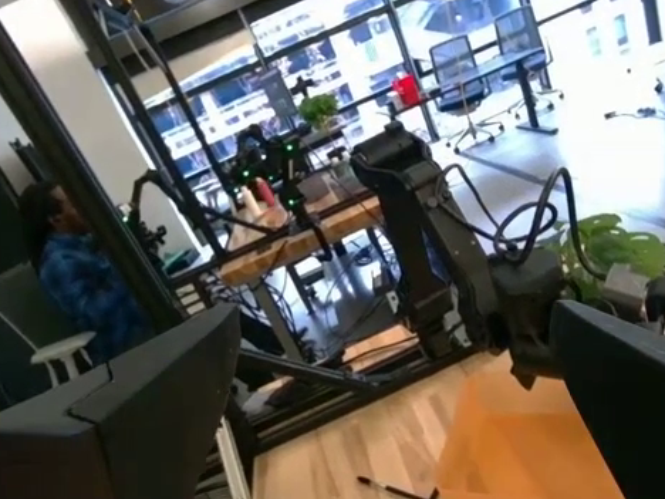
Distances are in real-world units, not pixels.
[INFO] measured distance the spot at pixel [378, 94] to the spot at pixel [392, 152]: 406 cm
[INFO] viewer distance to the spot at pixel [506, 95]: 472 cm
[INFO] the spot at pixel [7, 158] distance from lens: 359 cm
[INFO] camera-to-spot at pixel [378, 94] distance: 438 cm
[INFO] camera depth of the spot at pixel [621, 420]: 8 cm
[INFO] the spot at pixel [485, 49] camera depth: 458 cm
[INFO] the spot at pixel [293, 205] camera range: 190 cm
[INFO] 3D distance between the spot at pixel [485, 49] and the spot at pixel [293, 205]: 366 cm
